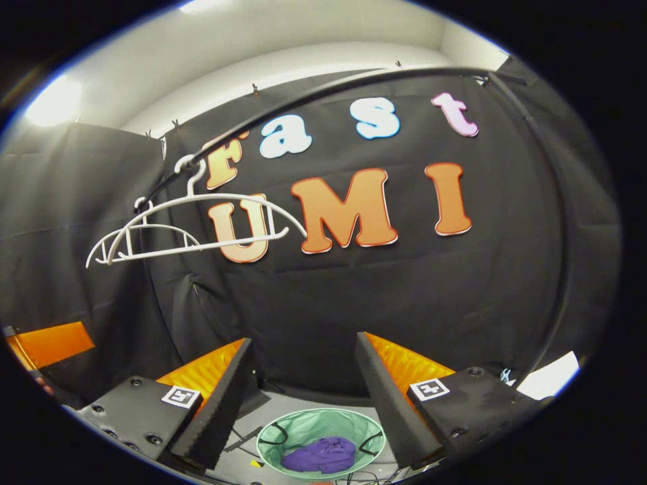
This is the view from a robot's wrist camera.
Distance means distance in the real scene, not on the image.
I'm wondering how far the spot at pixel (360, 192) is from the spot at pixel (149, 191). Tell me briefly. Somewhere around 111.7 cm.
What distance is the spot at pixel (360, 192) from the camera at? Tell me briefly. Approximately 79.9 cm.
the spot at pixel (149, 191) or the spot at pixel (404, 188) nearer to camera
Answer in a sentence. The spot at pixel (404, 188) is nearer.
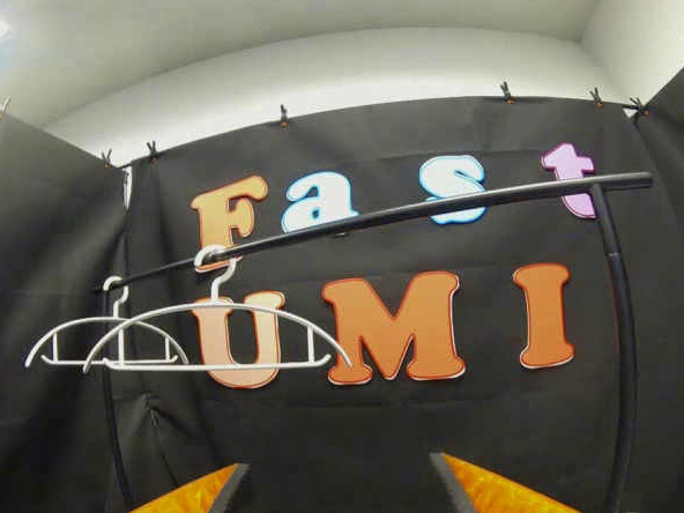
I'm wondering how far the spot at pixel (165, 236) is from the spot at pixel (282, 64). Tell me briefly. Somewhere around 139.0 cm.
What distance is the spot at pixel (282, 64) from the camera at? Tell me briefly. Approximately 189.4 cm.
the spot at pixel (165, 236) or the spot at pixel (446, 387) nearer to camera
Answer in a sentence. The spot at pixel (446, 387) is nearer.
